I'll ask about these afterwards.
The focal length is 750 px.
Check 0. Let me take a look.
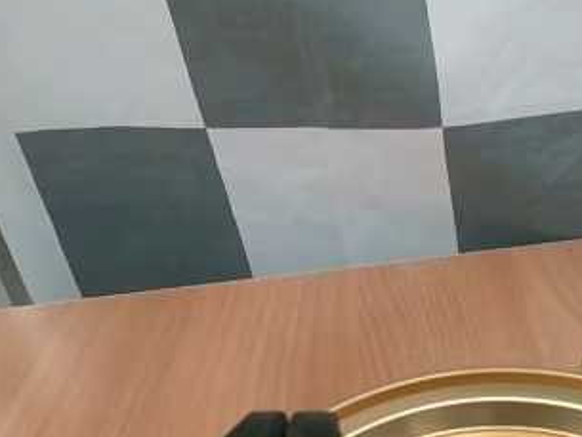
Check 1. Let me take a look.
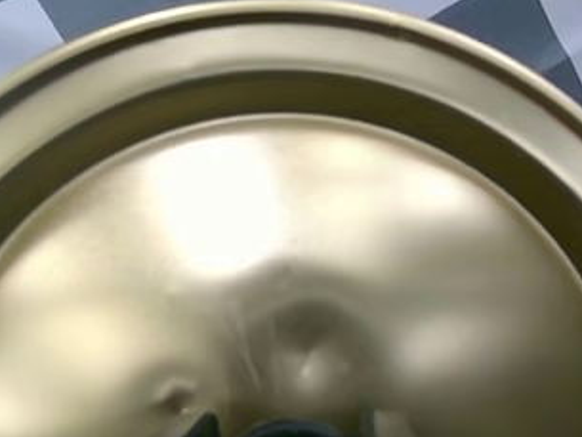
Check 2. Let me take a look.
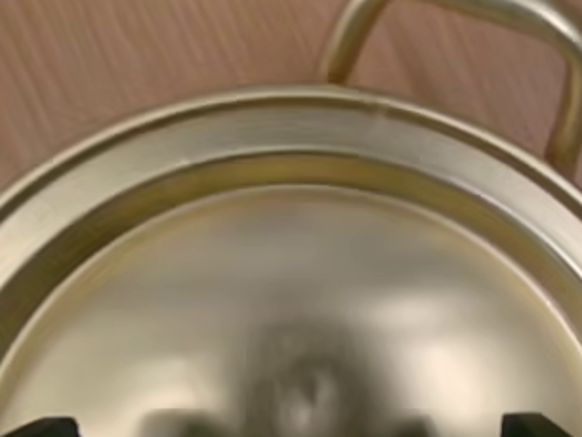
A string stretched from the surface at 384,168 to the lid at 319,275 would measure 25 mm.
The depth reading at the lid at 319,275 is 147 mm.
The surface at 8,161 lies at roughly 228 mm from the camera.
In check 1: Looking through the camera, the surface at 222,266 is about 150 mm away.
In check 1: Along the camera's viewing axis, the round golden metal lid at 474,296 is 148 mm out.
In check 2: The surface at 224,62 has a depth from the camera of 227 mm.
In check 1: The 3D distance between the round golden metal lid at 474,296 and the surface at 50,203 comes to 88 mm.
